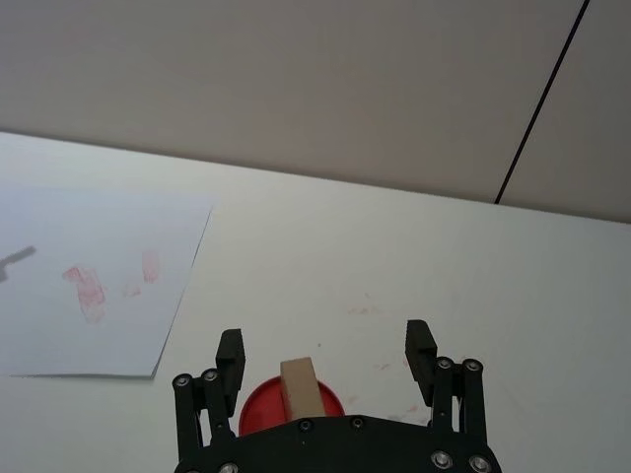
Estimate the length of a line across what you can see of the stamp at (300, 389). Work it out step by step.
Actual size ≈ 2.0 cm
Endpoints: (283, 394), (318, 385)
Size in pixels = √((318 − 283)² + (394 − 385)²) = 36 px
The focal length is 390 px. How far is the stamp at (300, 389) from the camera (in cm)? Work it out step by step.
Distance from the camera = focal length × actual size / size in pixels = 390 × 2.0 / 36 = 21.7 cm
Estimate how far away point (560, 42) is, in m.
0.333
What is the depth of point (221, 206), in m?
0.389
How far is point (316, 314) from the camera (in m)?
0.302
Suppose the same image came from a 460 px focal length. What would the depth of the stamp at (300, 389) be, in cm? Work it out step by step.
Distance from the camera = focal length × actual size / size in pixels = 460 × 2.0 / 36 = 25.6 cm
